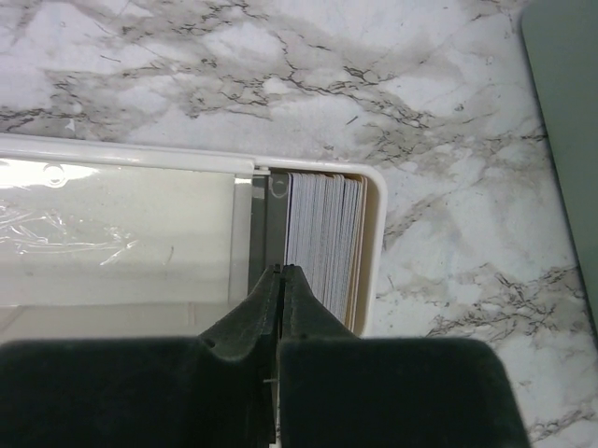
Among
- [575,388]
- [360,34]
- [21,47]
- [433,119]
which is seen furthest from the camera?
[575,388]

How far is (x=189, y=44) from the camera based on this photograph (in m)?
0.20

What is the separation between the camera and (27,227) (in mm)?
188

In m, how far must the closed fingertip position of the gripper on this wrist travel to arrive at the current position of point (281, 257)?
0.08

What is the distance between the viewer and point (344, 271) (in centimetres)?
24.3

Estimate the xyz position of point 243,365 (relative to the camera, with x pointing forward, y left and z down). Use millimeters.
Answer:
(48, 8, 18)

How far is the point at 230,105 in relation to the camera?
0.21 meters

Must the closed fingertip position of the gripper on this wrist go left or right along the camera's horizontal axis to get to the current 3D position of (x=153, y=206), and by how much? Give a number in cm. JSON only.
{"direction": "left", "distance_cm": 7.6}

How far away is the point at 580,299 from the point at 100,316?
38.6 centimetres

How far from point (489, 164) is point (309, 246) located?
0.499 feet

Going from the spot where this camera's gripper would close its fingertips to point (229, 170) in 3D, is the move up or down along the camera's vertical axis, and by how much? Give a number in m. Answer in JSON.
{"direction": "up", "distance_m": 0.051}

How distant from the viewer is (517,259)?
0.970ft

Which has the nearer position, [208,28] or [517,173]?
[208,28]

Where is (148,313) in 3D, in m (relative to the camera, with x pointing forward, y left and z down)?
(0.213, 0.090, 0.050)

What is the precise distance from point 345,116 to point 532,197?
172 millimetres

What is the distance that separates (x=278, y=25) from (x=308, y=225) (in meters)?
0.12

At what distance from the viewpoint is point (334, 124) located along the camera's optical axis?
0.757 feet

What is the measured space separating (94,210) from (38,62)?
7.7cm

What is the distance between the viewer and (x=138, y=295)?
0.687 ft

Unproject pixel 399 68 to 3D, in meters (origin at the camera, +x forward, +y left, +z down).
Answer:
(0.237, -0.063, -0.103)

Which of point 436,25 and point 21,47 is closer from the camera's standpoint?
point 21,47

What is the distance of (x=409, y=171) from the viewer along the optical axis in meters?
0.25

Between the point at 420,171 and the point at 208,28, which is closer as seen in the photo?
the point at 208,28

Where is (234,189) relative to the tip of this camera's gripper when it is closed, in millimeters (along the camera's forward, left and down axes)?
(66, 34, -41)

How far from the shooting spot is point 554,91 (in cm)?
25.2

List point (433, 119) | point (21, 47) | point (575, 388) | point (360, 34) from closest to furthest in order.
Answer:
point (21, 47)
point (360, 34)
point (433, 119)
point (575, 388)

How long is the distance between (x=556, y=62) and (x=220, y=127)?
0.22m
